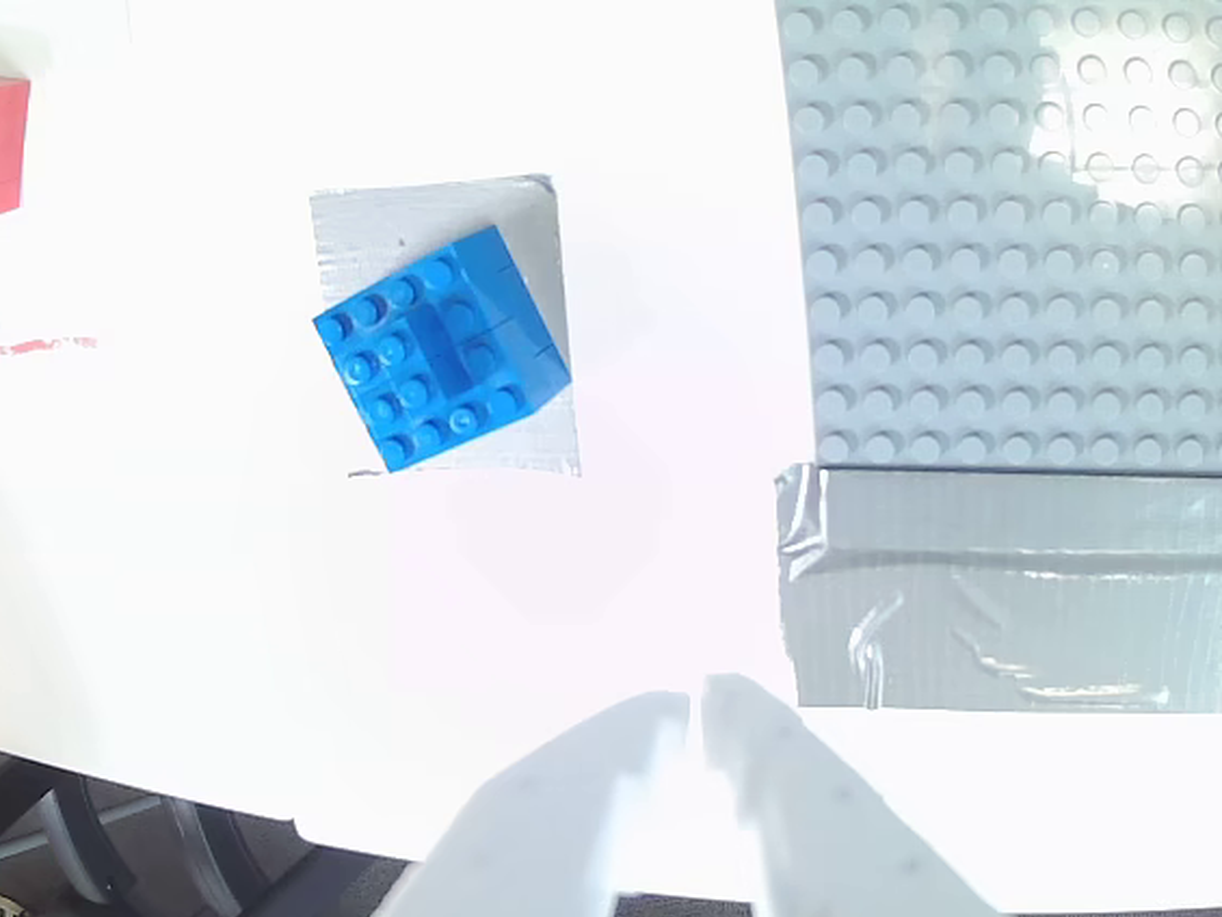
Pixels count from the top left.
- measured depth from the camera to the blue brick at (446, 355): 0.20 m
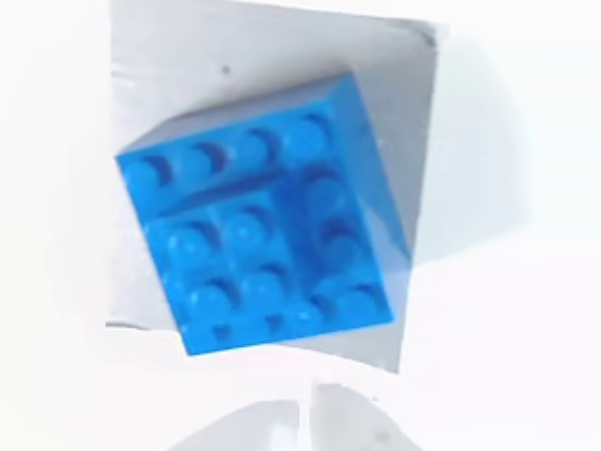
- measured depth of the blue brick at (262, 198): 0.14 m
